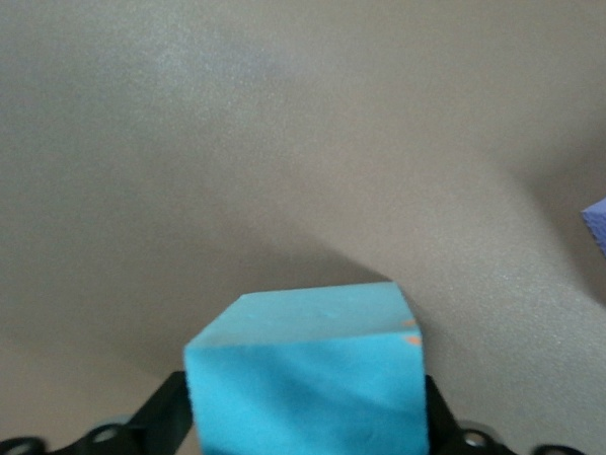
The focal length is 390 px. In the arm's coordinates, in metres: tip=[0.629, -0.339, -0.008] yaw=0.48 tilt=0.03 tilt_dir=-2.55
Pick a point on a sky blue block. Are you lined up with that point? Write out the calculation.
Sky blue block: at (305, 377)
Where the gripper would land: (302, 396)
Error right in the image ≈ 0.009 m
Error up in the image ≈ 0.036 m
Image right, in the arm's axes = (cos(yaw), sin(yaw)) = (cos(0.48), sin(0.48)) = (0.887, 0.462)
Image up, in the arm's axes = (-sin(yaw), cos(yaw)) = (-0.462, 0.887)
Move = error right × image right + error up × image up = 0.009 × (0.887, 0.462) + 0.036 × (-0.462, 0.887) = (-0.009, 0.036) m
New position = tip + move = (0.629, -0.339) + (-0.009, 0.036) = (0.620, -0.303) m
Length of the move = √((-0.009)² + 0.036²) = 0.037 m
Lined up (within 0.02 m)? 0.037 ≥ 0.02, so no
